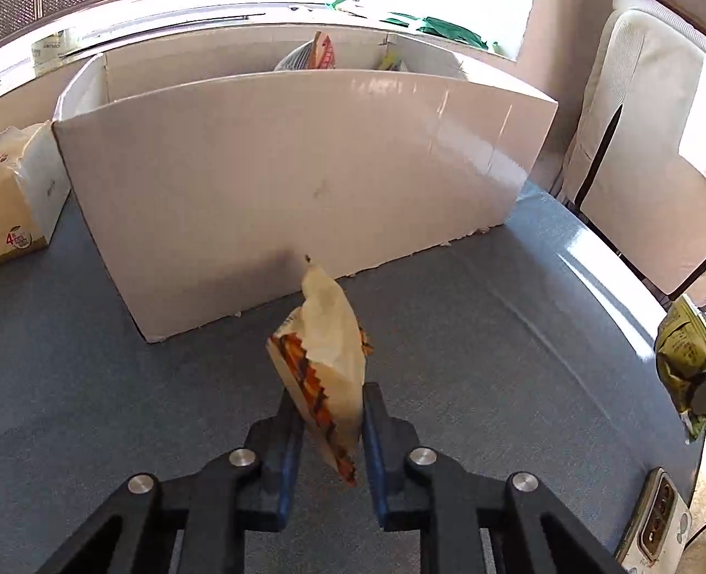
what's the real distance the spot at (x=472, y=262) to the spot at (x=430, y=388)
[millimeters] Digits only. 108
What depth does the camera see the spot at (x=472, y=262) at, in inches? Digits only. 9.1
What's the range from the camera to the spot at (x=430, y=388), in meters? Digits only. 0.161
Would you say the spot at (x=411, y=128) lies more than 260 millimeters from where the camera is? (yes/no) No
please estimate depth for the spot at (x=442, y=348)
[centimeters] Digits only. 17.9
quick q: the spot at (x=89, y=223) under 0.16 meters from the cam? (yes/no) Yes
